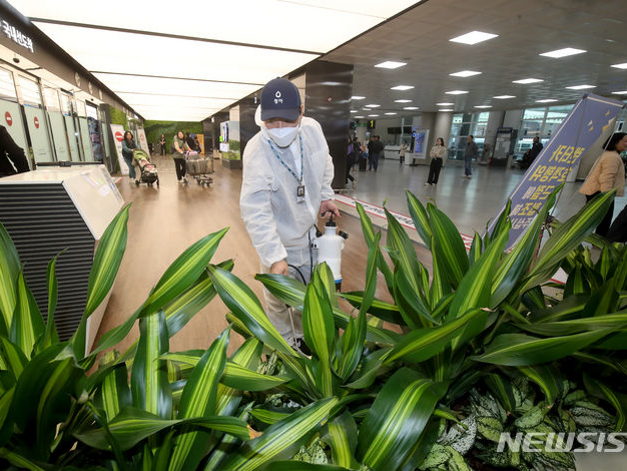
Question: The man in white protective suit at pixel (285, 194) is how far from the camera? A rough figure will do. Write numbers in words.
Answer: Two hundred twenty-four centimetres.

Question: Is the navy baseball cap at pixel (280, 100) less than 100 centimetres from the camera?
Answer: Nope.

Question: the depth at the pressure sprayer at pixel (331, 249)? A rough figure will do. Write numbers in words.
Answer: Two hundred forty-one centimetres.

Question: When you look at this picture and think about how far things are from the camera, which would you say is nearer, the white machine cabinet at pixel (57, 229) or the surface at (202, 291)?
Answer: The surface at (202, 291).

Question: Which is the far one, the surface at (224, 283) or the surface at (83, 233)?
Answer: The surface at (83, 233).

Question: From the viewpoint of this shot, is the surface at (24, 224) under 300 centimetres away?
Answer: Yep.

